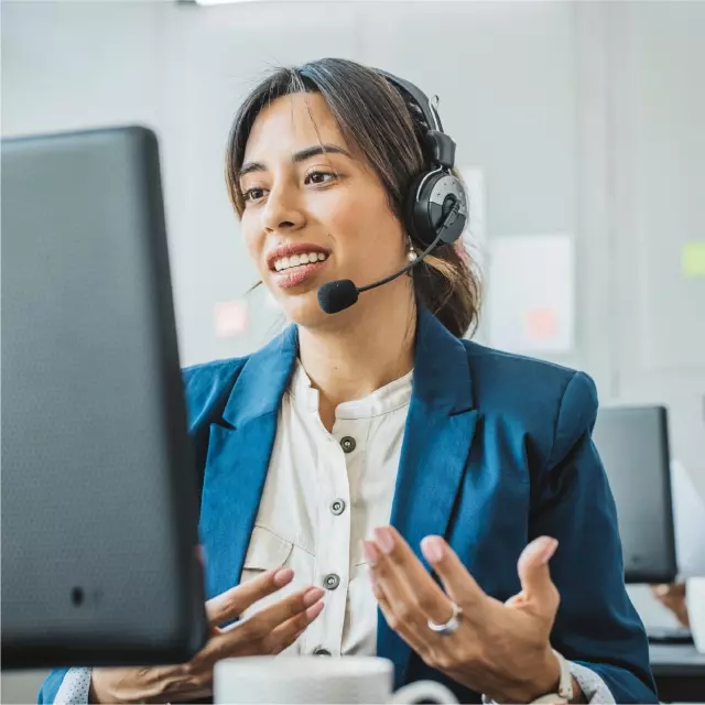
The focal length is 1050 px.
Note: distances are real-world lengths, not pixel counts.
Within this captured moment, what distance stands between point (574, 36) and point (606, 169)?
434 millimetres

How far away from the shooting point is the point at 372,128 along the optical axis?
1.29 meters

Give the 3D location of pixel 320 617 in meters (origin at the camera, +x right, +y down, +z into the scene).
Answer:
(-0.04, 0.29, 1.17)

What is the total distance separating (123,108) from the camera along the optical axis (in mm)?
3492

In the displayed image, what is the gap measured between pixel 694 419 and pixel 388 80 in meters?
2.23

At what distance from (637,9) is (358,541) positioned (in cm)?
265

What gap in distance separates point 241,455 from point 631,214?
7.81 feet

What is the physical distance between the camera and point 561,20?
3.35 m

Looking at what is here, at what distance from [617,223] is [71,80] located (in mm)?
1850

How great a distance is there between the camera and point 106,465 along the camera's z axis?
0.62 metres

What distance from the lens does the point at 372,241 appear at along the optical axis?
1.28 meters

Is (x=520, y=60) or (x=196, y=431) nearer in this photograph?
(x=196, y=431)

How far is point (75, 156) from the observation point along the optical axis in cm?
63

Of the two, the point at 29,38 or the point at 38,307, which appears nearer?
the point at 38,307

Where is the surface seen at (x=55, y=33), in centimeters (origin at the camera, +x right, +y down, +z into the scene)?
(-99, -106, 350)

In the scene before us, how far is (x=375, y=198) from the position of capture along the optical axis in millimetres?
1292

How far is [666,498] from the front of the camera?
1949mm

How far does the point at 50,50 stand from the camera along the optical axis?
11.4 feet

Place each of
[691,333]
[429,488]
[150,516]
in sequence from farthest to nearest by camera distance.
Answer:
[691,333], [429,488], [150,516]

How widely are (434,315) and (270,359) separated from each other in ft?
0.83

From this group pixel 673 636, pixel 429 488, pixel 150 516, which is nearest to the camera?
pixel 150 516

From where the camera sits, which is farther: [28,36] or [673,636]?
[28,36]

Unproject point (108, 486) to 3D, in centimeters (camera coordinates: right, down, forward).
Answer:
(-14, 8, 62)
